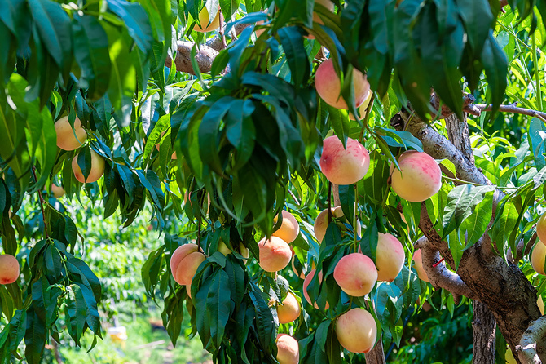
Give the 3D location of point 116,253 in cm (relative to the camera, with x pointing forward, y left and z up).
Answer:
(465, 113, -51)

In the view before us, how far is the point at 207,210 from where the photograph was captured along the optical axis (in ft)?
4.12

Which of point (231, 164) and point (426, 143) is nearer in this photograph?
point (231, 164)

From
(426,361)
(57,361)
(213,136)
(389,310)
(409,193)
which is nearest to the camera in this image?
(213,136)

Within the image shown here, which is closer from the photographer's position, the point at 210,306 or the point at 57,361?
the point at 210,306

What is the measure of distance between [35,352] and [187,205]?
1.57 feet

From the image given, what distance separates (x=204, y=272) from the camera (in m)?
1.10

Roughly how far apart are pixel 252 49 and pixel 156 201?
94 centimetres

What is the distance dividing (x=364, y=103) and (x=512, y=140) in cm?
274

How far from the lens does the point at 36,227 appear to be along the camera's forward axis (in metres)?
2.35

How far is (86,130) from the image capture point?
53.4 inches

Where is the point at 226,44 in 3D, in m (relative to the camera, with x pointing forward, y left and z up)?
(1.10, 0.08, 0.23)

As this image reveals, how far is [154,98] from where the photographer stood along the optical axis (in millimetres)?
1496

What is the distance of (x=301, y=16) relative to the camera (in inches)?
24.2

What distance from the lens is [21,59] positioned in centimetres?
90

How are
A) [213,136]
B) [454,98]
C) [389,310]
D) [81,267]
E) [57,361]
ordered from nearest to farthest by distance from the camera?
[454,98]
[213,136]
[389,310]
[81,267]
[57,361]

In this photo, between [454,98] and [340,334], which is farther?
[340,334]

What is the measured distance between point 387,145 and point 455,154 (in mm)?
466

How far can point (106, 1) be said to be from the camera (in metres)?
0.56

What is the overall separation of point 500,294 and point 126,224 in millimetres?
832

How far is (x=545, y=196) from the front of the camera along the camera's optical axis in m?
1.10

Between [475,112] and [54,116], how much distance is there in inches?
33.5

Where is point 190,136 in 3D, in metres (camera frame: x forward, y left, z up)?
(0.65, 0.08, 0.05)
